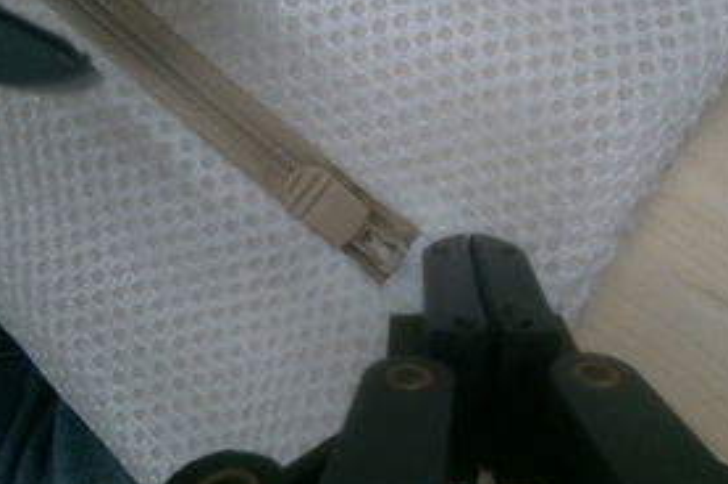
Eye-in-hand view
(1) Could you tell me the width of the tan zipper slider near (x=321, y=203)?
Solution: I'd say 11 millimetres.
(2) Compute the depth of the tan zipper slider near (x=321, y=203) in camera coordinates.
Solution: The depth is 111 millimetres.
